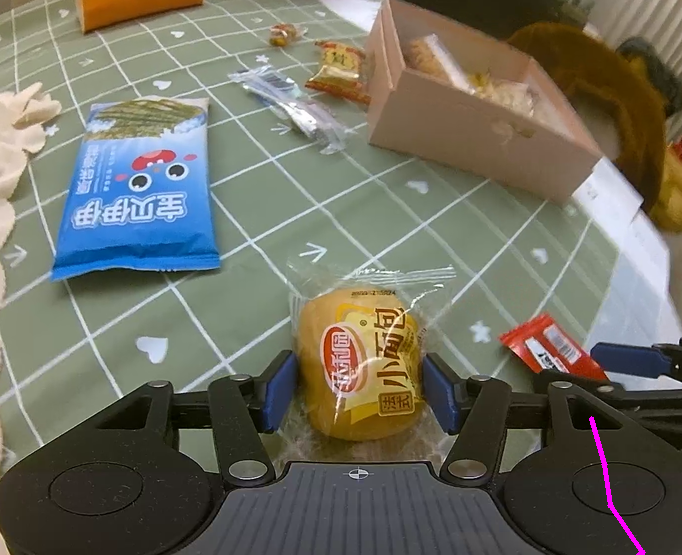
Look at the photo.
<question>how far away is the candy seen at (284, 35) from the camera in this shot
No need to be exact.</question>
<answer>I'd estimate 32 cm.</answer>
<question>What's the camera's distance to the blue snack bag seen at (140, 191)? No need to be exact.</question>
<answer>18 cm.</answer>
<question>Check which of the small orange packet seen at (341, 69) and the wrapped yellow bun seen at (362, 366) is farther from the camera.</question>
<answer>The small orange packet.</answer>
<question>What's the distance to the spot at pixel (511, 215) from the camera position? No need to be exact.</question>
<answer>Roughly 28 cm.</answer>
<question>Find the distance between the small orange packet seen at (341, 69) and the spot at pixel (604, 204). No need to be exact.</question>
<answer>~33 cm</answer>
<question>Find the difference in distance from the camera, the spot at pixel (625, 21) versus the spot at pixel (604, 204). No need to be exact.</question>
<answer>It's 220 cm farther away.</answer>
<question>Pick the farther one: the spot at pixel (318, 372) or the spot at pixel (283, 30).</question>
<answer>The spot at pixel (283, 30) is further away.</answer>
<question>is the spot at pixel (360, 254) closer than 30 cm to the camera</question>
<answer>yes</answer>
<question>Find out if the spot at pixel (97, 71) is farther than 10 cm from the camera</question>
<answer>yes</answer>
